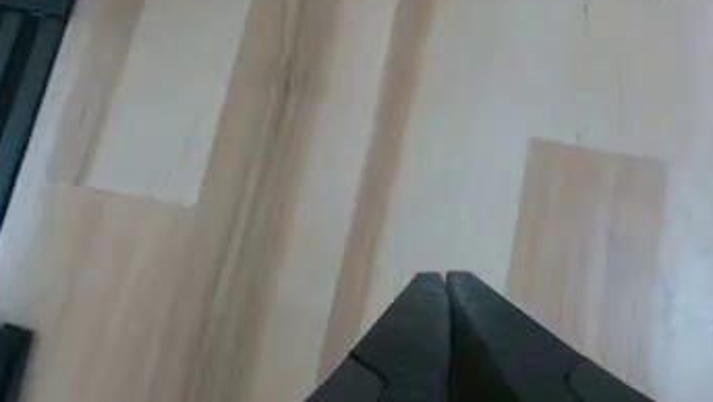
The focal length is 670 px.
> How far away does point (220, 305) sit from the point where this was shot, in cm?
18.4 centimeters.
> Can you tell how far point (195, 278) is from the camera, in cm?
18.6 centimeters.
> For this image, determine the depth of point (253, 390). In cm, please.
17.8 centimeters.
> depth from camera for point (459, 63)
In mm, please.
191 millimeters.
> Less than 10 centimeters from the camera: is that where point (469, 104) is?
No.
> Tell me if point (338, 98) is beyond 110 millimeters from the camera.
Yes.
